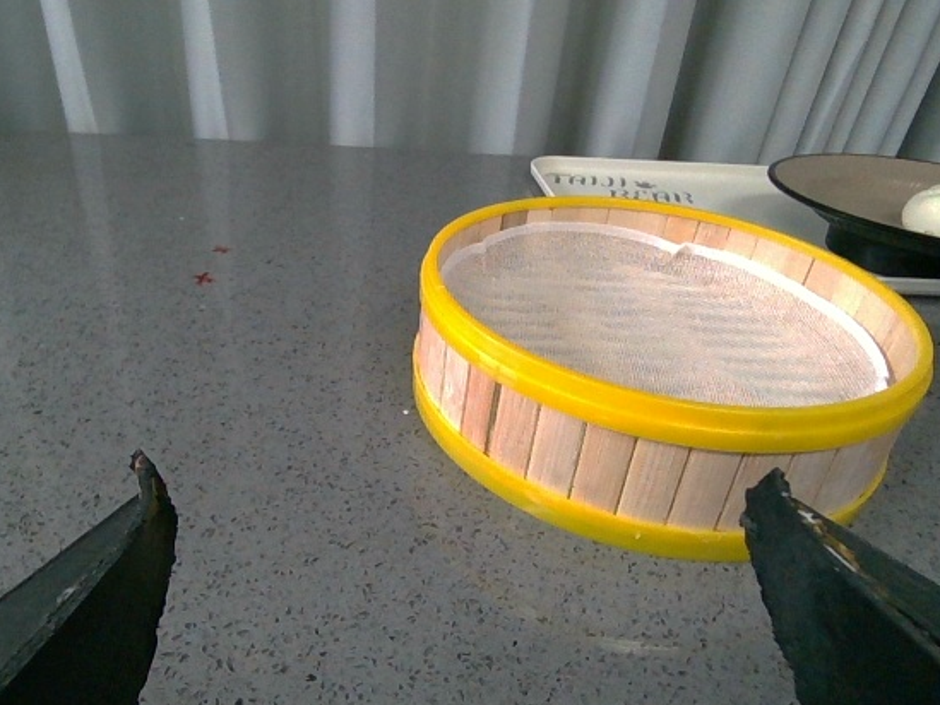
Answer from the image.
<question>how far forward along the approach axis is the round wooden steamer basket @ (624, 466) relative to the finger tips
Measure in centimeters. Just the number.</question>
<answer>11.5</answer>
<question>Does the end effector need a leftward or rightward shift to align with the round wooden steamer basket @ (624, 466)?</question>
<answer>right</answer>
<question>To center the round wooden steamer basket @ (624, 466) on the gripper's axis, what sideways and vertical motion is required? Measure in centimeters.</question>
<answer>right by 7.4, down by 8.4</answer>
